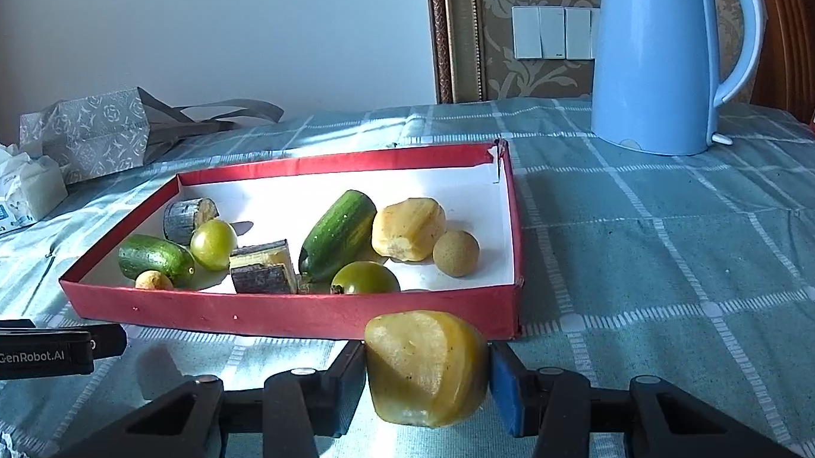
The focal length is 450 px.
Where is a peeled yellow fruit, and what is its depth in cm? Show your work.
Pixel: (428, 362)
Endpoints: (426, 310), (426, 426)
Span in pixels = 426 - 310 = 116 px
Real span ≈ 3.5 cm
Depth = focal length × real span / span in pixels = 450 × 3.5 / 116 = 13.6 cm
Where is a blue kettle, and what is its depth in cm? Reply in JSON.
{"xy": [660, 94], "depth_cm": 40.3}
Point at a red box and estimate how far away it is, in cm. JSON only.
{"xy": [468, 176], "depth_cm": 36.8}
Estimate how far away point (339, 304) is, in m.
0.209
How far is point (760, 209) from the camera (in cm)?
30.5
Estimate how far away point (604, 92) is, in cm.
45.6
